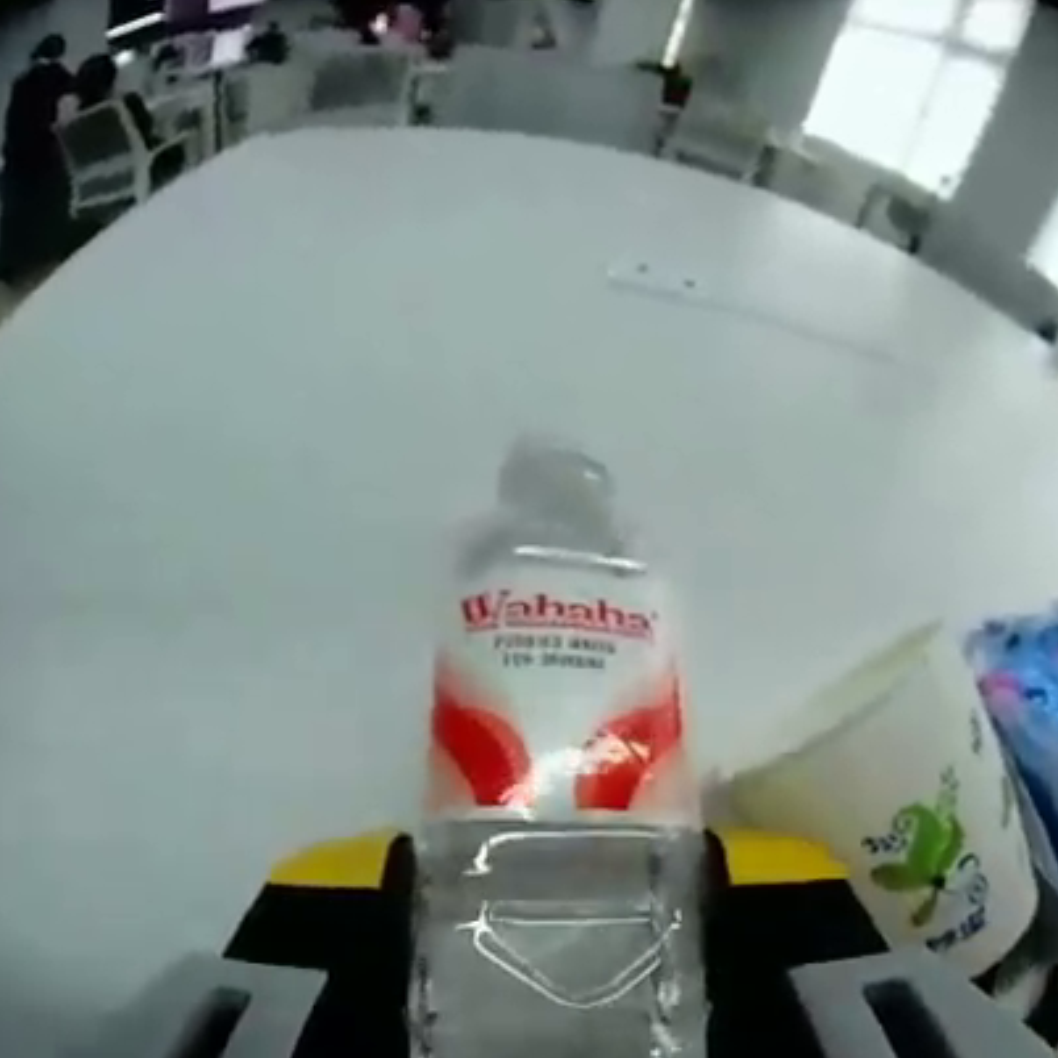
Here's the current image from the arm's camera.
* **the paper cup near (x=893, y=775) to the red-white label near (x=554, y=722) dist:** 7.1 cm
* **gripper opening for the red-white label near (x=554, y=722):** 4.4 cm
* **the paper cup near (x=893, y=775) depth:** 9.2 cm
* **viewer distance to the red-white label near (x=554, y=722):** 9.1 cm
